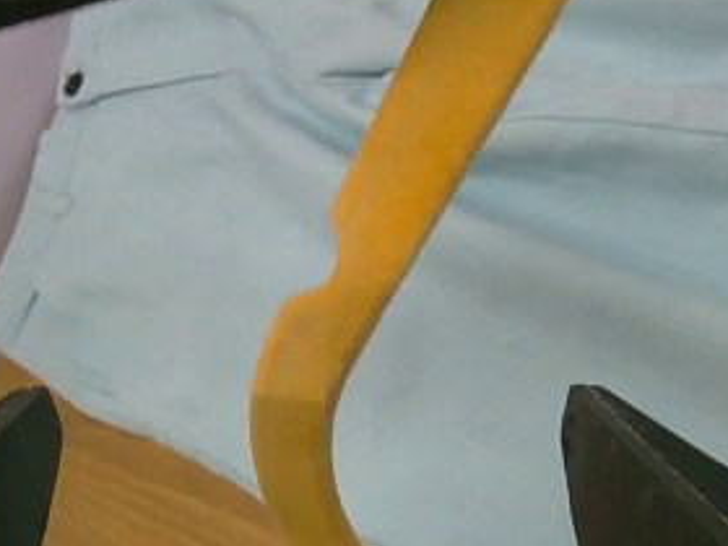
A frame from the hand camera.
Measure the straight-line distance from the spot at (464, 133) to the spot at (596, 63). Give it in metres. 0.336 metres
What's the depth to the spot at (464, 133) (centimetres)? 10.9 centimetres
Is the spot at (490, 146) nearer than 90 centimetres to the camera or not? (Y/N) Y
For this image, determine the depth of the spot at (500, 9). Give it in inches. 4.0 inches
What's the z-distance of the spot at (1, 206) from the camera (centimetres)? 72.8 centimetres
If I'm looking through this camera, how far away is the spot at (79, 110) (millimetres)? 683 millimetres
